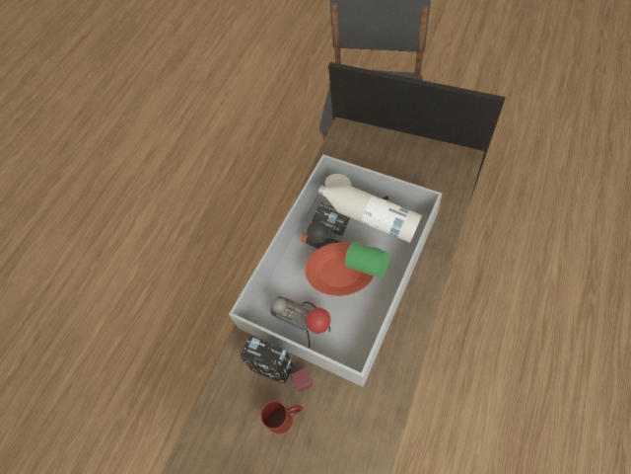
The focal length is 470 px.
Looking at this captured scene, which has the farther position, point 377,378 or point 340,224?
point 340,224

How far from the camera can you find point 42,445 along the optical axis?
6.684 ft

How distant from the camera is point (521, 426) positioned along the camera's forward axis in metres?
1.899

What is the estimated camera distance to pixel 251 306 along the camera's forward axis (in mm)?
1421

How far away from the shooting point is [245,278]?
7.657 feet

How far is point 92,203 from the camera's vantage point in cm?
265.2

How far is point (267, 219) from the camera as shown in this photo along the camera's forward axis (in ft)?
8.171

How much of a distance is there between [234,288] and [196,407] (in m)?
1.031

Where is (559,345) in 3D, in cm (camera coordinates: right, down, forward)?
(104.9, 46.4, 203.8)

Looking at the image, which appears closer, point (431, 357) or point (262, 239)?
point (431, 357)

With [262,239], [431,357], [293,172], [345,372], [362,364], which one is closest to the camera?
[345,372]

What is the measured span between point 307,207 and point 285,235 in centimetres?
14.6

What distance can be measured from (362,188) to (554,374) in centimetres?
118.5

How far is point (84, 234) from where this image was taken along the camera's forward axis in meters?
2.555

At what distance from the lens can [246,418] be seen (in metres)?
1.282

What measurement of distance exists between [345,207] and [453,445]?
1136mm

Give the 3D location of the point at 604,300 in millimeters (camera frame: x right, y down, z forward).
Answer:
(1289, 283, 2113)

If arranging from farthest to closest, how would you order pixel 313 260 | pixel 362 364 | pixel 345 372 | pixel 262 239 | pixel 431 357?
pixel 262 239 > pixel 431 357 > pixel 313 260 > pixel 362 364 > pixel 345 372

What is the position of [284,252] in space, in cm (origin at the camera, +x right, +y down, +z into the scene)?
(-9.9, 4.9, 151.4)

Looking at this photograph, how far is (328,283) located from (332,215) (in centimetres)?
24.1

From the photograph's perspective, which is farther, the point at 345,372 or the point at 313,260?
the point at 313,260

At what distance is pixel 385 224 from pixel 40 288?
193.5cm

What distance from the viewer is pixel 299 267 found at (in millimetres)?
1485
